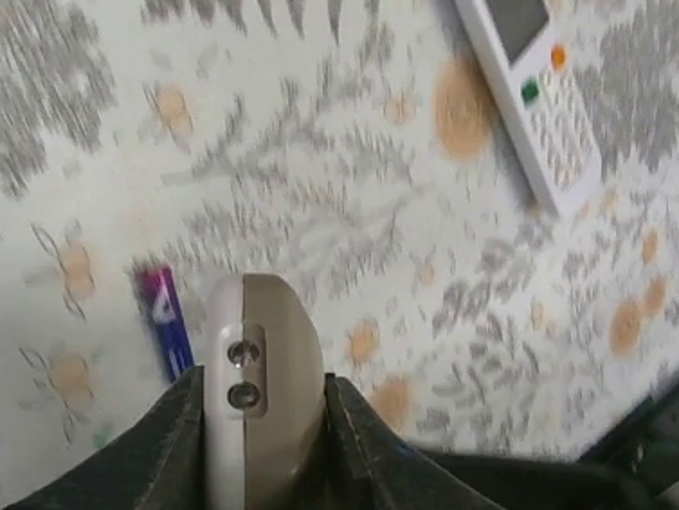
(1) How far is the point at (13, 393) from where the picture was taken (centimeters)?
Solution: 20.8
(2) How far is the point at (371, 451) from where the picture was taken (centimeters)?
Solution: 9.9
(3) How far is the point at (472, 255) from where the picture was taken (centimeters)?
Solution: 35.4
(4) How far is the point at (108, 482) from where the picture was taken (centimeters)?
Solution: 8.4
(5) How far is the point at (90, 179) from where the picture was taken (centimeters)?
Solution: 21.8
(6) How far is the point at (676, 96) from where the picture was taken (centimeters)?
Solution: 47.6
